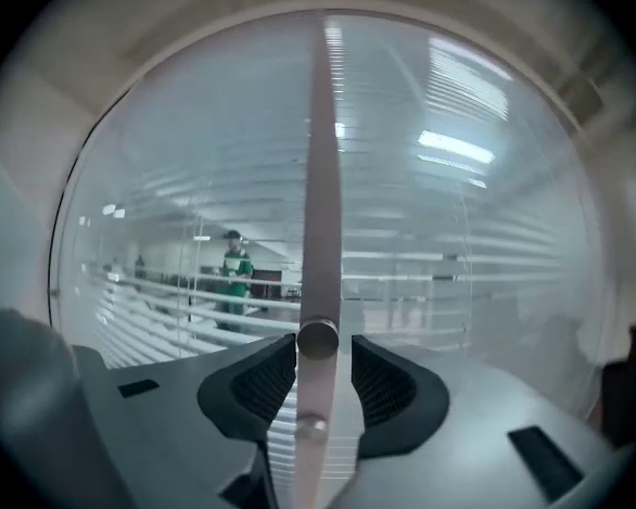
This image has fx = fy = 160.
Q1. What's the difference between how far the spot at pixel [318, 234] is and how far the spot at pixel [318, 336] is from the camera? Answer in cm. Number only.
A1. 2.1

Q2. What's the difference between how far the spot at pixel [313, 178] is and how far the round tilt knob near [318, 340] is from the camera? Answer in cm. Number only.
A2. 2.1

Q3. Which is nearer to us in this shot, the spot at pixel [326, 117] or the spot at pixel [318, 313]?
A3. spot at pixel [318, 313]

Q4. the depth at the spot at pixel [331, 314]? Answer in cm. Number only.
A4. 12.0

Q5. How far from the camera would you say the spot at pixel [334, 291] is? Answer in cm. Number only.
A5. 12.4

